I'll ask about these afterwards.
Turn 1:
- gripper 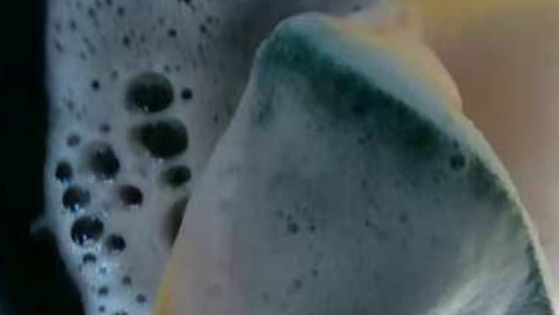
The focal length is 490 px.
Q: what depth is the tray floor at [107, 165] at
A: Approx. 107 mm.
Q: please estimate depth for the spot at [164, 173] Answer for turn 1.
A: Approx. 107 mm.
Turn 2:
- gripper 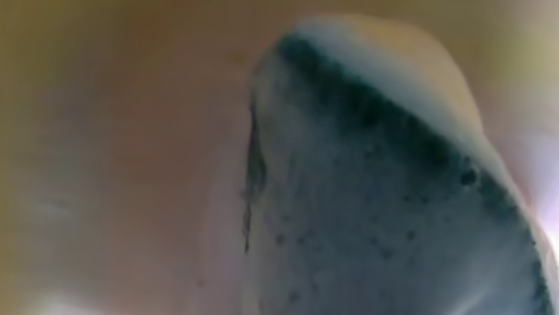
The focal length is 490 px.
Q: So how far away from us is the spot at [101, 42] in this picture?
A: Approx. 93 mm.
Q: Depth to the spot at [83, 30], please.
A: Approx. 91 mm.
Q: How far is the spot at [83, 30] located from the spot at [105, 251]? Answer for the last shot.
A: Approx. 45 mm.
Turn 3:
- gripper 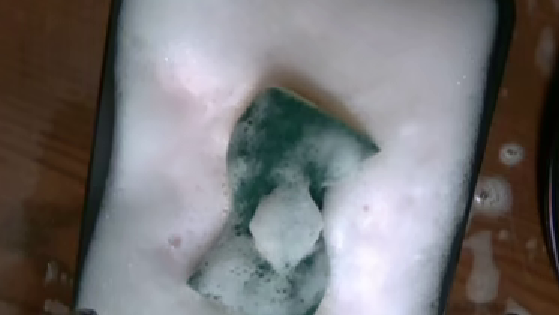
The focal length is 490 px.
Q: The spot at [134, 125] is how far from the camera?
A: Approx. 238 mm.
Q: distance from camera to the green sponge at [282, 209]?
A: Approx. 248 mm.
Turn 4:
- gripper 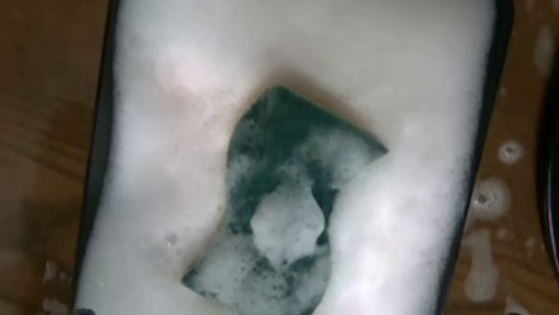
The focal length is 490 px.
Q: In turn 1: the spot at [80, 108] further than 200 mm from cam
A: No.
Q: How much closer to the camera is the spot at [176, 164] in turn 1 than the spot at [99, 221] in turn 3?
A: 138 mm.
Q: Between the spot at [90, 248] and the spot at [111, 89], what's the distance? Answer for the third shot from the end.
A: Approx. 34 mm.
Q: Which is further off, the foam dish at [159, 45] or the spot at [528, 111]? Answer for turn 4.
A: The spot at [528, 111].
